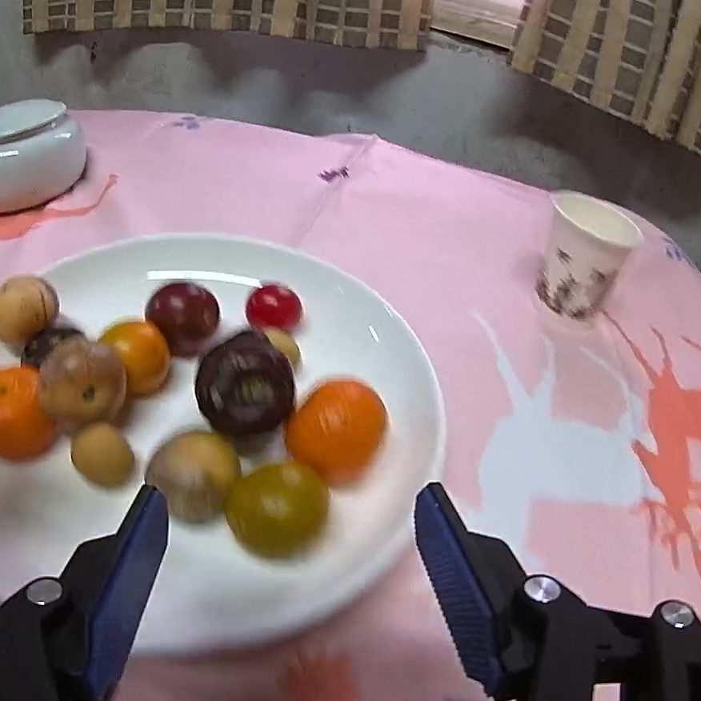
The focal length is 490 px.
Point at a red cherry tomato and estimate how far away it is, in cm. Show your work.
Pixel: (271, 306)
Edge pixels: (246, 304), (302, 308)
Apparent size = √((302 - 246)² + (308 - 304)²) = 56 px
Actual size ≈ 3.1 cm
Distance = focal length × actual size / apparent size = 490 × 3.1 / 56 = 27.1 cm
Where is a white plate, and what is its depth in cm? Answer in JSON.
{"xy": [14, 523], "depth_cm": 18.6}
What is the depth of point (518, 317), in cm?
32.4
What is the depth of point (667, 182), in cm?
74.0
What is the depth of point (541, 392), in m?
0.275
